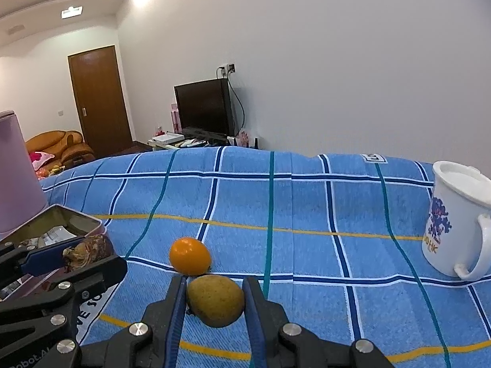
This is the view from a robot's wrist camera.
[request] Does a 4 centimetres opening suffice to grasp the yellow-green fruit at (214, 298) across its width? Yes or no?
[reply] yes
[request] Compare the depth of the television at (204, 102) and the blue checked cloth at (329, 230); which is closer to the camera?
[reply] The nearer one is the blue checked cloth.
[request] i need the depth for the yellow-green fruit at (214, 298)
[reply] 10.5 centimetres from the camera.
